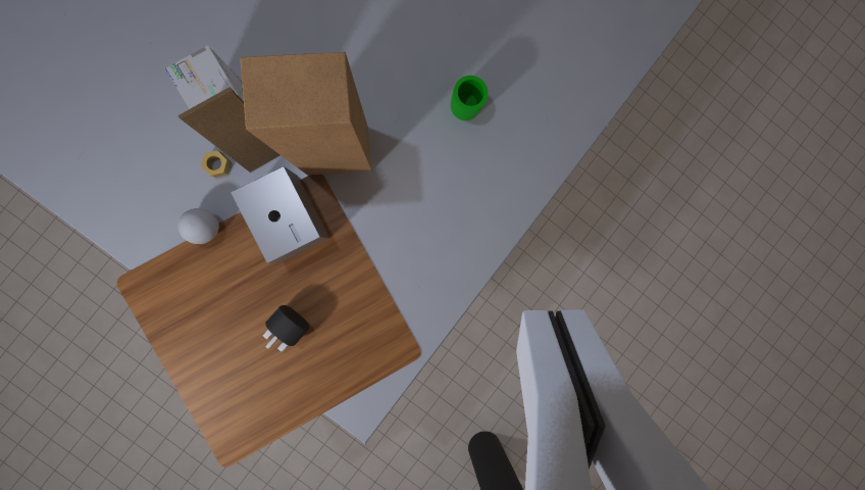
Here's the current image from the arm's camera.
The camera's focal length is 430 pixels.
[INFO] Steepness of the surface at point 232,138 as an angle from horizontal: 78 deg
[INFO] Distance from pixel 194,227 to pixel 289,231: 10.5 centimetres
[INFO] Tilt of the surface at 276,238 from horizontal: 0 deg
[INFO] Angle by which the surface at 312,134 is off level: 90 deg
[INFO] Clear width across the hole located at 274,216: 1.2 centimetres
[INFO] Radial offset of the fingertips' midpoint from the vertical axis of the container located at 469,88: 19.7 centimetres
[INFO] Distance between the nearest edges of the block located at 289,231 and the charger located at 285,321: 4.8 centimetres
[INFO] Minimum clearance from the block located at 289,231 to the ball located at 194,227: 3.8 centimetres
